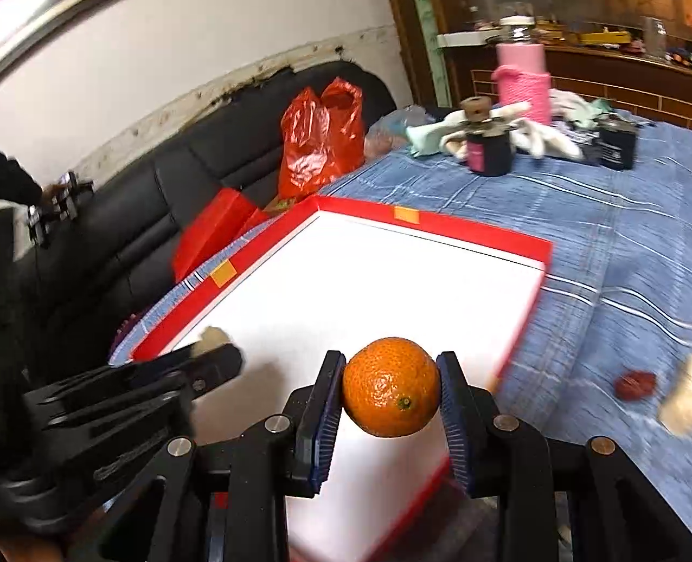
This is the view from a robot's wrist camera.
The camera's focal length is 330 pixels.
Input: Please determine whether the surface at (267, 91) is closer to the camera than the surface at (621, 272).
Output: no
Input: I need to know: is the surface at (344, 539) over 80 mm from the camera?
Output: yes
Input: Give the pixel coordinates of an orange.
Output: (391, 386)
